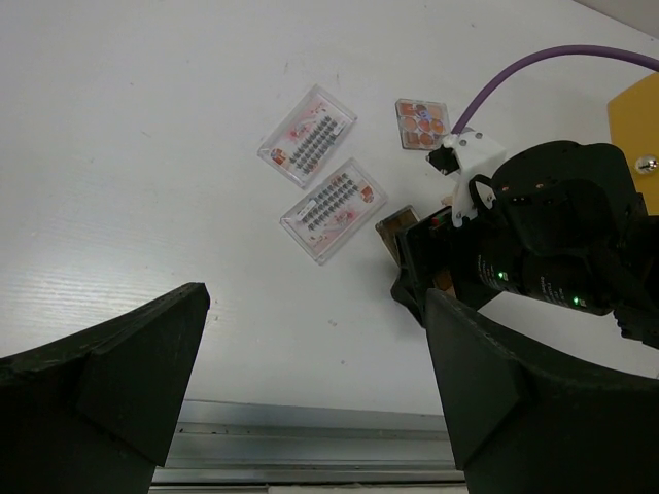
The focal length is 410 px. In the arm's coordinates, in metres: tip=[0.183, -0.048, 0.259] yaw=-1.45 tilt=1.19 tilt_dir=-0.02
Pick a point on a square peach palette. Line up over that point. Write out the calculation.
Square peach palette: pixel (422, 118)
Where the gripper would land: (232, 340)
Gap right in the image ≈ 0.217 m
Gap up in the image ≈ 0.284 m
Image right, in the arm's axes = (cos(yaw), sin(yaw)) = (cos(-1.45), sin(-1.45)) = (0.121, -0.993)
Image up, in the arm's axes = (-sin(yaw), cos(yaw)) = (0.993, 0.121)
Move = gap right * image right + gap up * image up = 0.217 * (0.121, -0.993) + 0.284 * (0.993, 0.121) = (0.308, -0.181) m
Target = tip + move = (0.183, -0.048) + (0.308, -0.181) = (0.491, -0.229) m
Length of the move = sqrt(0.308^2 + (-0.181)^2) = 0.357 m
Lined up to begin with (within 0.02 m)? 0.357 >= 0.02, so no
